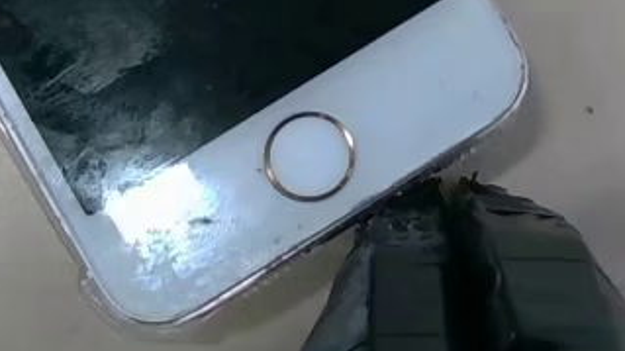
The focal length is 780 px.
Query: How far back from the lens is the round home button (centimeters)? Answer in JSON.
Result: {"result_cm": 9.2}
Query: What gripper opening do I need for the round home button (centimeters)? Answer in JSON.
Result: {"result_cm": 1.0}
